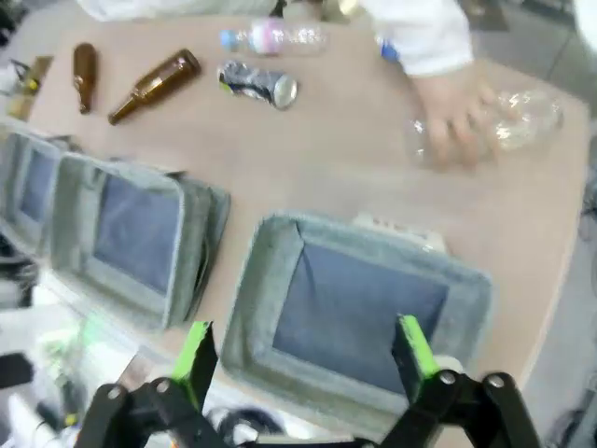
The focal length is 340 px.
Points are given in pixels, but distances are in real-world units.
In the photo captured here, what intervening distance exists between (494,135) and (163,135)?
0.51 metres

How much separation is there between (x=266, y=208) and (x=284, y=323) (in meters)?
0.16

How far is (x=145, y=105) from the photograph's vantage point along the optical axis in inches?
20.52

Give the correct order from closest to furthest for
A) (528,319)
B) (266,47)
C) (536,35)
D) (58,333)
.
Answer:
1. (528,319)
2. (266,47)
3. (58,333)
4. (536,35)

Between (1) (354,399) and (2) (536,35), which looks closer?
(1) (354,399)

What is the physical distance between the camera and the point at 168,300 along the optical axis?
0.41 m

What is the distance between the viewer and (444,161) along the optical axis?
40.8 centimetres

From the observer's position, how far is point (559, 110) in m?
0.36

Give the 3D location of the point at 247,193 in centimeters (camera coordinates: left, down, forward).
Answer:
(7.4, -5.4, 47.9)

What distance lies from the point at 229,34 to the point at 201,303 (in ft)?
1.40

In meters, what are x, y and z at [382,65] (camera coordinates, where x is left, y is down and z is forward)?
(-0.122, -0.239, 0.437)

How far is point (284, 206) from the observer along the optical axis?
463 millimetres

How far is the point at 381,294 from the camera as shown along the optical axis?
41.5 cm

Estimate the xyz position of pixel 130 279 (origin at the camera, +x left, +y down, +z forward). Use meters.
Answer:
(0.287, 0.083, 0.518)

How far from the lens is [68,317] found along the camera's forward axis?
2.450ft

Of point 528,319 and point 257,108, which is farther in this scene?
point 257,108

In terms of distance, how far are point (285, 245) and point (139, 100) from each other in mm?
362

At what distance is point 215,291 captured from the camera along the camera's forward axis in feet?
1.59

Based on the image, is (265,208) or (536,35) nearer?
(265,208)

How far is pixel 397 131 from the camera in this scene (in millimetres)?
428

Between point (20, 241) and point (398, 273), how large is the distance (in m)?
0.75

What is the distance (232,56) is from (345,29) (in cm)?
19.1

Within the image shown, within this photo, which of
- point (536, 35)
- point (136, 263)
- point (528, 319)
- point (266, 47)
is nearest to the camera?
point (528, 319)
